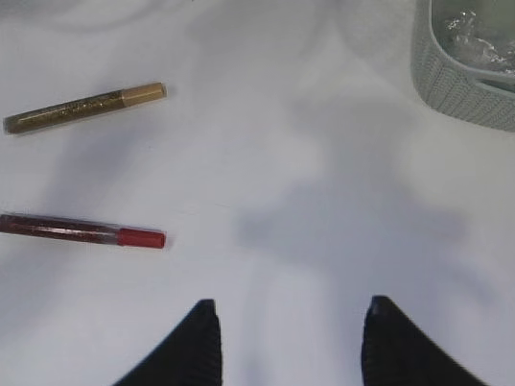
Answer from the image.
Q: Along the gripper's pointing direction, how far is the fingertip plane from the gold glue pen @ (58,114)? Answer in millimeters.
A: Estimated 285 mm.
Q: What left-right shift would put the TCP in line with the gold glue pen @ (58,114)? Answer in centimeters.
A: Estimate: 18.1 cm left.
